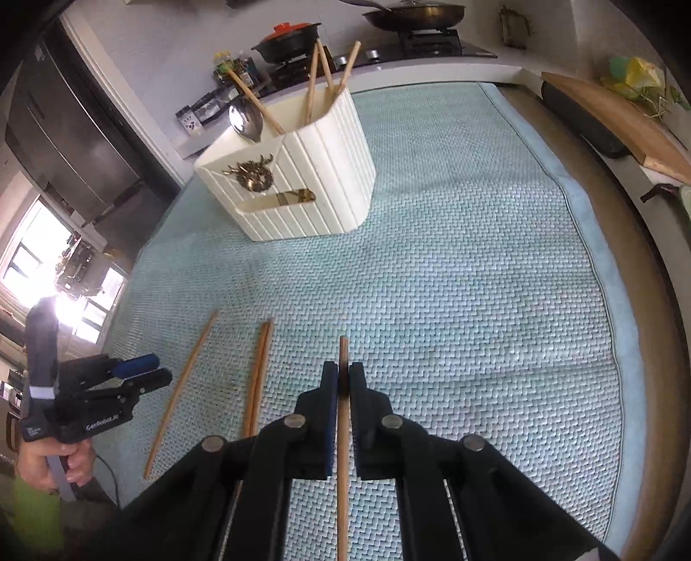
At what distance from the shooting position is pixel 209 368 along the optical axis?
0.801 feet

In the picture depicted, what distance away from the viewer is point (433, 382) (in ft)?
0.575

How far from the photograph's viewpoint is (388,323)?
20.9 cm

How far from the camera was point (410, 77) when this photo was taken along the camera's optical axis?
0.425m

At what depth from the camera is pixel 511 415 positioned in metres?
0.142

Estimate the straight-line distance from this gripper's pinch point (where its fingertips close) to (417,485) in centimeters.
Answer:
8.3

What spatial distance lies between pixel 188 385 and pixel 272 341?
0.117 metres

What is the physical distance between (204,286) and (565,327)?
391 mm

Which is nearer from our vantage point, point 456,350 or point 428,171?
point 456,350

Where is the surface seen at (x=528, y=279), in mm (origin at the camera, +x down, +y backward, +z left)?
(-16, -184, -159)

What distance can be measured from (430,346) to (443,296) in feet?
0.146

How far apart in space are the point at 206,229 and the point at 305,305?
0.835 ft

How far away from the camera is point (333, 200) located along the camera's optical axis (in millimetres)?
231

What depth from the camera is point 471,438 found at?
0.061m

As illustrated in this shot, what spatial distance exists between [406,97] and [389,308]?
1.548 feet

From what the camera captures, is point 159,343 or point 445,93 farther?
point 445,93

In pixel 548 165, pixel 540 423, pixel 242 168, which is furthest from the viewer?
pixel 548 165

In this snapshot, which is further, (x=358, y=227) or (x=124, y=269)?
(x=124, y=269)

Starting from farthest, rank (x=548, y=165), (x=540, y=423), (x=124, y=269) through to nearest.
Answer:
(x=124, y=269) → (x=548, y=165) → (x=540, y=423)

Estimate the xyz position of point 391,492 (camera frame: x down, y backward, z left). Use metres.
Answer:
(0.133, -0.144, -0.034)

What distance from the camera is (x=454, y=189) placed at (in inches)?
9.83

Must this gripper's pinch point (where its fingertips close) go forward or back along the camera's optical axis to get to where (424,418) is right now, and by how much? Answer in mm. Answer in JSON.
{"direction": "forward", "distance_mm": 35}

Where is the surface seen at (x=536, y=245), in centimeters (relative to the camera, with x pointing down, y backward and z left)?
(-5.0, -19.5, -18.2)

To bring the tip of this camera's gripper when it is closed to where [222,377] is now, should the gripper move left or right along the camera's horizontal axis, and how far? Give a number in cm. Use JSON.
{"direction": "left", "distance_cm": 11.7}

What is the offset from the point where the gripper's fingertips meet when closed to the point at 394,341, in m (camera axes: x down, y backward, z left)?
(-0.003, -0.072, -0.039)

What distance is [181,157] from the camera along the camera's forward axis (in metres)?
0.682

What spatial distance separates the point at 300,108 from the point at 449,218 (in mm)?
213
